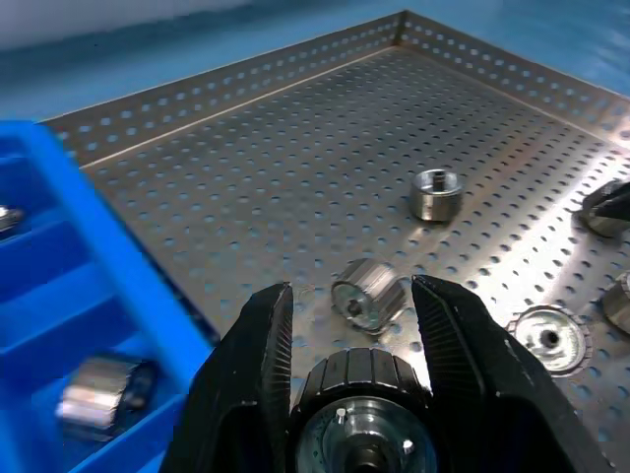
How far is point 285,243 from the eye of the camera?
0.26 m

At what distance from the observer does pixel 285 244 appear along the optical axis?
10.11 inches

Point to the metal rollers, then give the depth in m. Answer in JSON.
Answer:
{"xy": [372, 293], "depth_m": 0.197}

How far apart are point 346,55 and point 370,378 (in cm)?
43.1

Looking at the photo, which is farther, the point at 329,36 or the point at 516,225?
the point at 329,36

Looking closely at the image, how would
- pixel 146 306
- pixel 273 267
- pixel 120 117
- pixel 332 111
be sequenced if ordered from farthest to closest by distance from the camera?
pixel 332 111 > pixel 120 117 > pixel 273 267 > pixel 146 306

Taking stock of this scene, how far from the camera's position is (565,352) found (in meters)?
0.19

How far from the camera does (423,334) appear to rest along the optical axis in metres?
0.10

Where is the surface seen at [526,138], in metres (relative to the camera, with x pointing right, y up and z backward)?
(0.206, 0.102, -0.370)

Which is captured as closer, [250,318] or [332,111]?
[250,318]

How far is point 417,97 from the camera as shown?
40.5cm

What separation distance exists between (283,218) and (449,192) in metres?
0.12

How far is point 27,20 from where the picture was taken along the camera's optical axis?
1.303ft

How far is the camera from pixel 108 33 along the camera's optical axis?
1.412ft

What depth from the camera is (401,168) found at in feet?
1.06

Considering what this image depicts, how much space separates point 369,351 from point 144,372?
0.12 meters

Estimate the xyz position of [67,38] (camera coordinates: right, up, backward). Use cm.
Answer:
(-26.8, 22.3, -41.1)

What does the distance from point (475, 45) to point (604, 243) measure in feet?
0.87
